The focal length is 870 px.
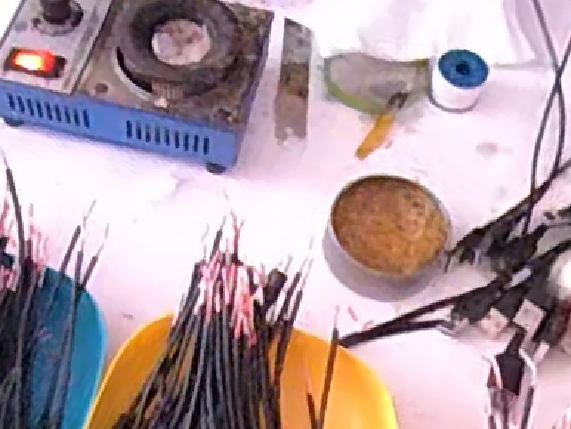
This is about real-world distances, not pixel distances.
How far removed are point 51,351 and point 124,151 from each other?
0.431 feet

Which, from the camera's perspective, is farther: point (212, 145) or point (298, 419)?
point (212, 145)

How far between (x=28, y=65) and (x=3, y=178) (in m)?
0.081

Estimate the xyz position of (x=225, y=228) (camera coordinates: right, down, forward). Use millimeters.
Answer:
(-30, 7, 430)

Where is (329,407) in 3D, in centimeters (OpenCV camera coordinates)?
(2.0, 9.1, 41.1)

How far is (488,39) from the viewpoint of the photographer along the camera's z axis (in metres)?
0.567

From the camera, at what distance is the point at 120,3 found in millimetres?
509

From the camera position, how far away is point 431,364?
45.4cm

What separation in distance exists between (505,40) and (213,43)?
0.647ft

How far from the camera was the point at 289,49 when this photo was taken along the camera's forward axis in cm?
56.0

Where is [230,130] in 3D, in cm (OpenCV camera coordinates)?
(-3.1, -4.6, 48.5)

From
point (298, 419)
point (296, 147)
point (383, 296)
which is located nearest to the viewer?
point (298, 419)

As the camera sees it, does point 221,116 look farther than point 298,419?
Yes

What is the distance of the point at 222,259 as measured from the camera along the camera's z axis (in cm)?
42.2

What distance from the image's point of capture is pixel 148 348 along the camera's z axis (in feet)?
1.343

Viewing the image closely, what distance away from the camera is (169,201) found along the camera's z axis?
493 millimetres

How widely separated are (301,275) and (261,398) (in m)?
0.063

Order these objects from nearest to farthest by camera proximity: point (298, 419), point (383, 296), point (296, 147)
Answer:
point (298, 419)
point (383, 296)
point (296, 147)

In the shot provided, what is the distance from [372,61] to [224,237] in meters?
0.189

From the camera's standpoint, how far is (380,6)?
574mm

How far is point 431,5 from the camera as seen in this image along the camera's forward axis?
576mm

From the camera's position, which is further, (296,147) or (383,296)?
(296,147)

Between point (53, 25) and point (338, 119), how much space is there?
0.178 m
